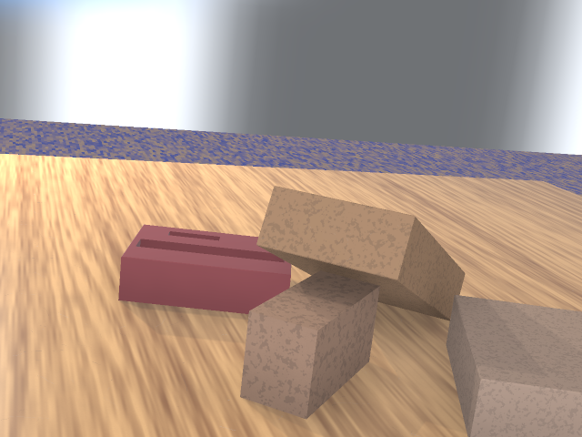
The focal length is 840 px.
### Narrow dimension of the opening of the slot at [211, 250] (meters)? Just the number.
0.02

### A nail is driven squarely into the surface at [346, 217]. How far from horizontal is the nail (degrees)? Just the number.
25

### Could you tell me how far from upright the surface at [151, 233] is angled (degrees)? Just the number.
90

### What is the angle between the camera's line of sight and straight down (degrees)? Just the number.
76

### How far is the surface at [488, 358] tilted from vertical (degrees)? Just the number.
90

